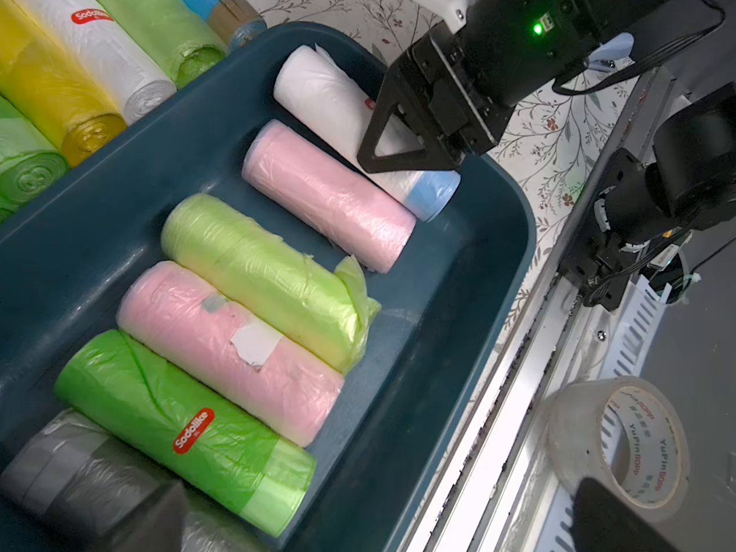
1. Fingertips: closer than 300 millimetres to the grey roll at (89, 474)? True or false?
true
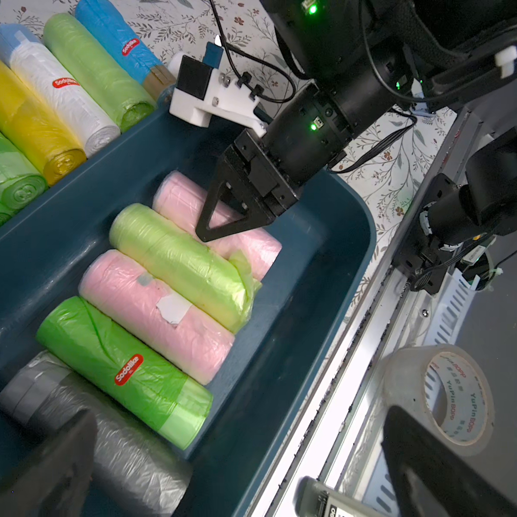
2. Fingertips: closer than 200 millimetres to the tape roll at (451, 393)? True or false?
false
